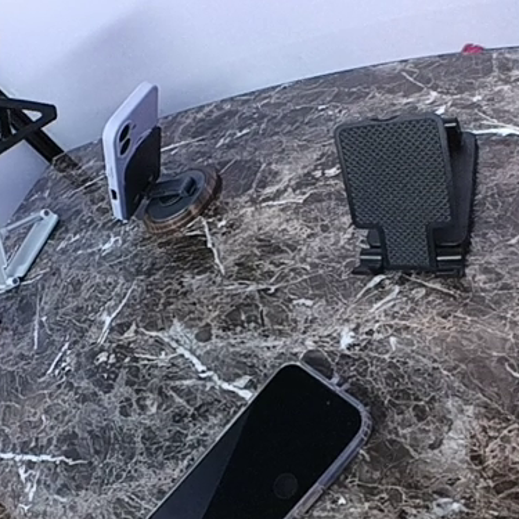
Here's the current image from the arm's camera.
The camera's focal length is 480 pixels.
To bring the phone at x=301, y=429 to the round stand at x=172, y=208, is the motion to the right or to the left in the image?
=> left
Does the round stand at x=172, y=208 measure more than 0.06 meters in width? True or false?
=> True
Does moving the phone to where the round stand at x=172, y=208 is mean moving it farther from the camera or closer to the camera?
=> farther
Assuming the phone stays put, should the round stand at x=172, y=208 be carried down or up in the picture to reach it?
=> down
